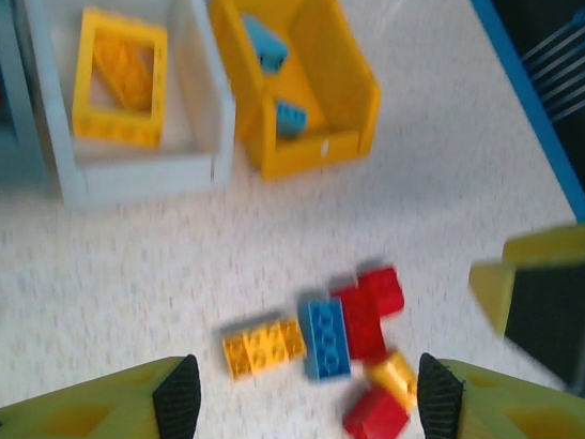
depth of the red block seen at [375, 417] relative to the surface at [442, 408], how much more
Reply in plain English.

9.7 inches behind.

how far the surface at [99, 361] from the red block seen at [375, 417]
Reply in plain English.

I get 8.3 inches.

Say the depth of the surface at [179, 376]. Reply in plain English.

That's 3.2 inches.

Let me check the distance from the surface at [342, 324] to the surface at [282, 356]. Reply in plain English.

Approximately 2.3 inches.

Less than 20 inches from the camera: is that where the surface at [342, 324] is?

Yes.

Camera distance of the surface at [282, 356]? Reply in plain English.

12.6 inches from the camera.

